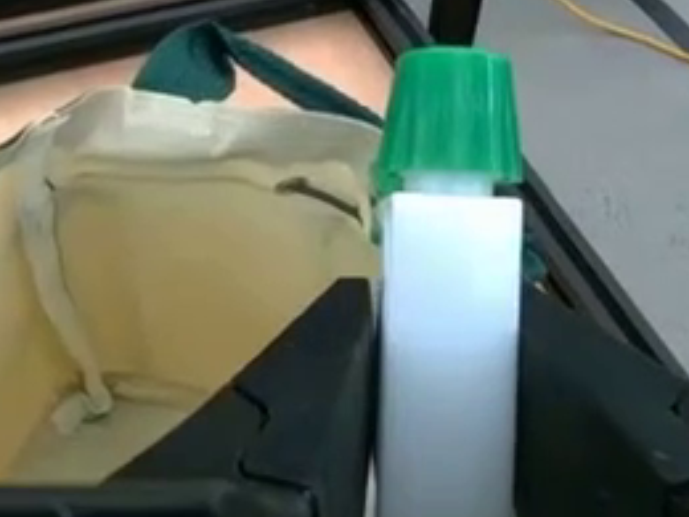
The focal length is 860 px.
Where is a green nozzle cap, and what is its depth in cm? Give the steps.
Location: (443, 120)
Edge pixels: (384, 126), (515, 113)
Apparent span = √((515 − 384)² + (126 − 113)²) = 132 px
Real span ≈ 1.5 cm
Depth = focal length × real span ÷ apparent span = 860 × 1.5 ÷ 132 = 9.8 cm
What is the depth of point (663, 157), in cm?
163.9
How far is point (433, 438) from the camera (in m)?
0.089
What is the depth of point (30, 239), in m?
0.242
